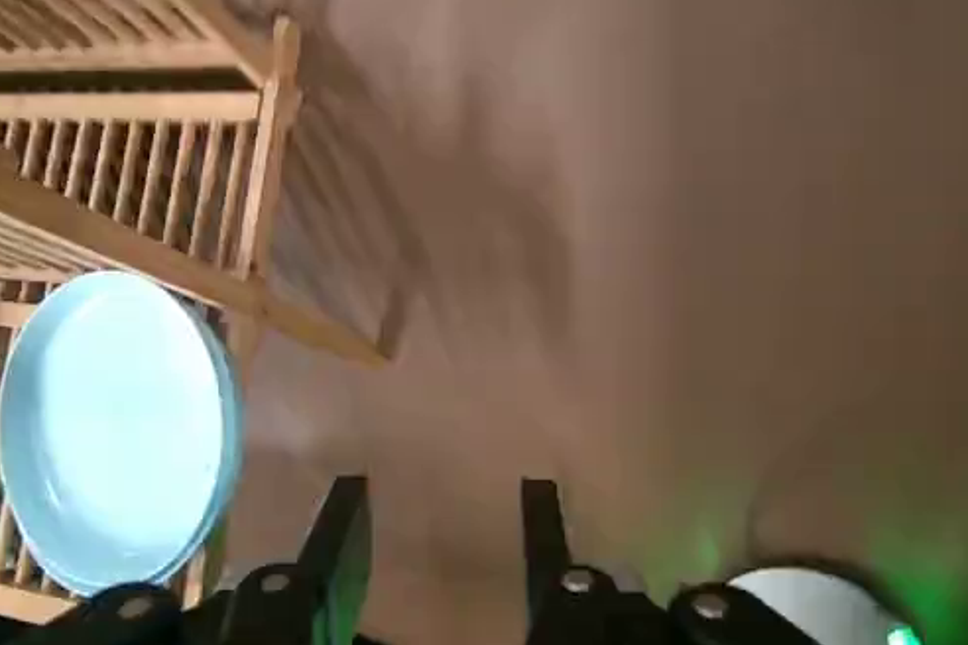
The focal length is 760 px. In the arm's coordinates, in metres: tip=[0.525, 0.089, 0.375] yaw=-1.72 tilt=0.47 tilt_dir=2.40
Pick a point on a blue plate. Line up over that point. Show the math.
Blue plate: at (115, 427)
Where the gripper would land: (638, 55)
Error right in the image ~ -0.297 m
Error up in the image ~ -0.212 m
Image right, in the arm's axes = (cos(yaw), sin(yaw)) = (cos(-1.72), sin(-1.72)) = (-0.149, -0.989)
Image up, in the arm's axes = (-sin(yaw), cos(yaw)) = (0.989, -0.149)
Move = error right * image right + error up * image up = -0.297 * (-0.149, -0.989) + (-0.212) * (0.989, -0.149) = (-0.165, 0.325) m
Target = tip + move = (0.525, 0.089) + (-0.165, 0.325) = (0.360, 0.414) m
Length of the move = sqrt((-0.165)**2 + 0.325**2) = 0.364 m
Lined up to begin with (within 0.02 m)? 0.364 >= 0.02, so no
